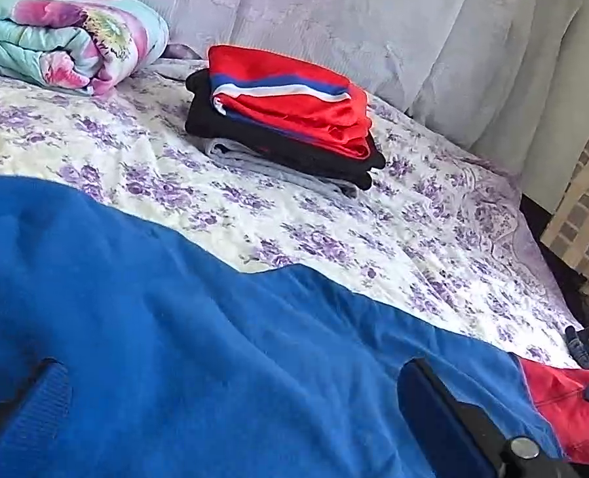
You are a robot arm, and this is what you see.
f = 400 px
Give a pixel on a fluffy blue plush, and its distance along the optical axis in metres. The camera can't see the fluffy blue plush from here.
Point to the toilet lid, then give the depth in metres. I don't see the toilet lid anywhere in the frame.
Camera-to-spot at pixel (44, 387) range? Answer in a sentence. The depth of the spot at pixel (44, 387) is 0.080m.
Please tell me the depth of the folded floral quilt as seen from the camera. Answer in a sentence. The folded floral quilt has a depth from the camera of 0.368m.
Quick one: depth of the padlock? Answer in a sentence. I can't find the padlock in this picture.
